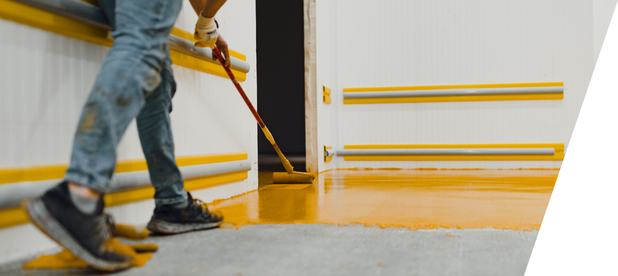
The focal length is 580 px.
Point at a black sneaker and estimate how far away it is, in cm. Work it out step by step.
Pixel: (76, 228)
Endpoints: (32, 199), (127, 267)
Span in pixels = sqrt((127 - 32)**2 + (267 - 199)**2) = 117 px
Actual span ~ 26.5 cm
Depth = focal length * actual span / span in pixels = 580 * 26.5 / 117 = 131.4 cm
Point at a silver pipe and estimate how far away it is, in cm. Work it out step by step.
Pixel: (454, 91)
Endpoints: (344, 95), (562, 90)
Span in pixels = sqrt((562 - 344)**2 + (95 - 90)**2) = 218 px
Actual span ~ 151.7 cm
Depth = focal length * actual span / span in pixels = 580 * 151.7 / 218 = 403.6 cm
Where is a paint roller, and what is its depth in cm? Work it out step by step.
Pixel: (286, 164)
Endpoints: (213, 45), (297, 182)
Span in pixels = sqrt((297 - 213)**2 + (182 - 45)**2) = 161 px
Actual span ~ 81.6 cm
Depth = focal length * actual span / span in pixels = 580 * 81.6 / 161 = 294.0 cm
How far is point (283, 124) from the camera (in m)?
4.96
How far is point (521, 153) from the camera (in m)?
3.95
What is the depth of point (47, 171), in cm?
155.4
